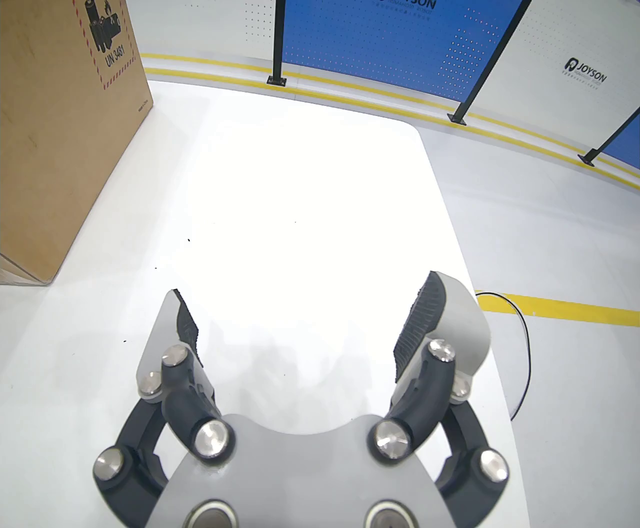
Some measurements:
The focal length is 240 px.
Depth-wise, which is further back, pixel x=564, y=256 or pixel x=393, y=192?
pixel x=564, y=256
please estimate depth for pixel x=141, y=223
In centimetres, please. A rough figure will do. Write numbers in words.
twenty-three centimetres
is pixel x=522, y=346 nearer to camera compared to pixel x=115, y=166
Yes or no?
no
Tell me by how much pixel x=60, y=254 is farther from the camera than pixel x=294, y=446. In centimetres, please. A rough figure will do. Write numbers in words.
fifteen centimetres
